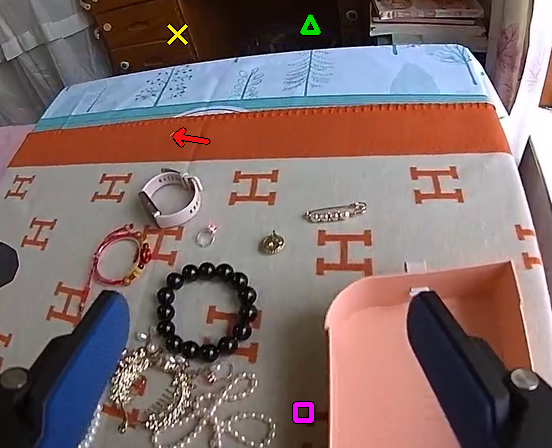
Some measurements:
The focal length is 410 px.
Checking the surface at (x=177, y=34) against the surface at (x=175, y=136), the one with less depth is the surface at (x=175, y=136).
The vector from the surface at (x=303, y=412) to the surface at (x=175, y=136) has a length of 34.5 cm.
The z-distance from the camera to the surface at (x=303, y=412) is 26.5 cm.
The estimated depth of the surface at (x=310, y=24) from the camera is 131.0 cm.
